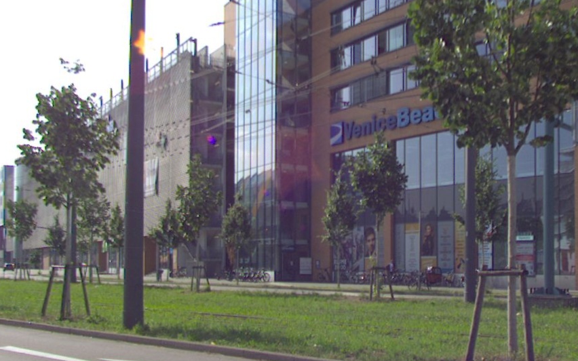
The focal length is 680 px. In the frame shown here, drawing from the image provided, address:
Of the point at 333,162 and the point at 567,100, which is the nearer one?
the point at 567,100

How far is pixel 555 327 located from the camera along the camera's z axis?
1615 cm

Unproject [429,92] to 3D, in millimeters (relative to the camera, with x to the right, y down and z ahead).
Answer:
(1772, -1065, 8543)

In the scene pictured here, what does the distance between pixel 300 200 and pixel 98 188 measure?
145ft

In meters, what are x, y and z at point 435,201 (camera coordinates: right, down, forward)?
(10.17, 1.38, 46.54)

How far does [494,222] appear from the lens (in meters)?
34.8

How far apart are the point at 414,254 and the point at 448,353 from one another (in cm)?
3832

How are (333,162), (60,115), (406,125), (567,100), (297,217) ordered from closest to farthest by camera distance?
(567,100), (60,115), (406,125), (333,162), (297,217)

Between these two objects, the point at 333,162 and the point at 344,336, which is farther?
the point at 333,162

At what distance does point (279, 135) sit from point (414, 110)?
44.5ft

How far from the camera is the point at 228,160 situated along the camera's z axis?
240 ft

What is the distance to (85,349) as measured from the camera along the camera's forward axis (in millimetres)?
11024

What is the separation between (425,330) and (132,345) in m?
7.29

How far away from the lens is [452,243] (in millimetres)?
45131

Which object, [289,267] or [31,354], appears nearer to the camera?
[31,354]

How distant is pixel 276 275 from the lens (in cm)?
5634

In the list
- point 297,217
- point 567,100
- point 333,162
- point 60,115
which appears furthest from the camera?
point 297,217

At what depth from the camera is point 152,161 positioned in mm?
77685

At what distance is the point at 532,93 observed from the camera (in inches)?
334

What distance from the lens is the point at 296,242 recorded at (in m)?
58.0

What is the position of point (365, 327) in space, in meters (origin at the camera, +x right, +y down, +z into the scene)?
(1.91, 3.55, 16.56)

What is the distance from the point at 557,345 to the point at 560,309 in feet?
27.5

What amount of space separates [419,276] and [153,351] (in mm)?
30063
